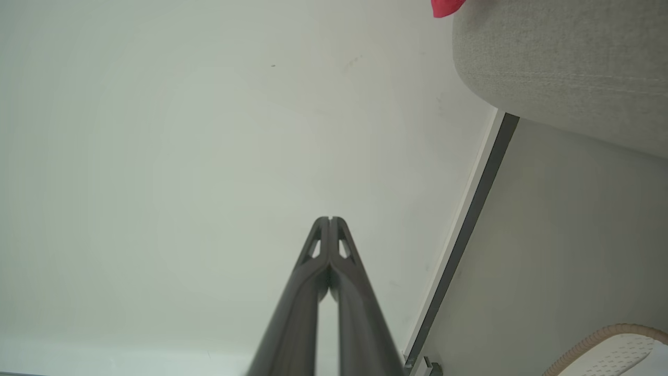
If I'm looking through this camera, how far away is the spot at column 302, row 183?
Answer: It's roughly 26.4 in from the lens.
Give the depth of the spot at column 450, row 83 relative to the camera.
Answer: It's roughly 22.6 in from the lens.
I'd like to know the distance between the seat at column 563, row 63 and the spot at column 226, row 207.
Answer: Somewhere around 27.4 in.
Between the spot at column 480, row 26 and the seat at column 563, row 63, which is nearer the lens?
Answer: The seat at column 563, row 63 sits closer.
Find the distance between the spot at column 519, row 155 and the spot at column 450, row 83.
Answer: Estimated: 9.9 in.
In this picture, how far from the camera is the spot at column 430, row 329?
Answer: Its depth is about 38.5 in.
